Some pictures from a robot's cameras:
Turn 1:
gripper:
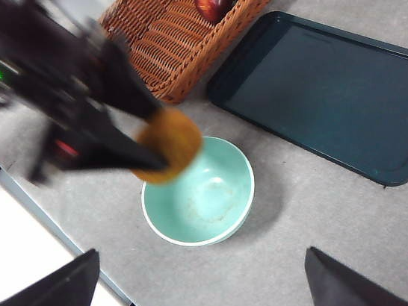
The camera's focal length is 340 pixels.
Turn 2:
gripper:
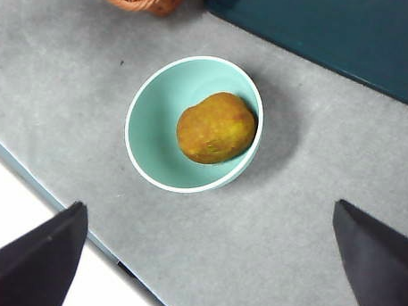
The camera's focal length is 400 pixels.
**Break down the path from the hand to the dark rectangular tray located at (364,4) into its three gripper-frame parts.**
right by 5.6 inches, then up by 1.4 inches, then forward by 11.2 inches

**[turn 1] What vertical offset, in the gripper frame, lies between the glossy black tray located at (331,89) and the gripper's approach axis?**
up by 1.0 inches

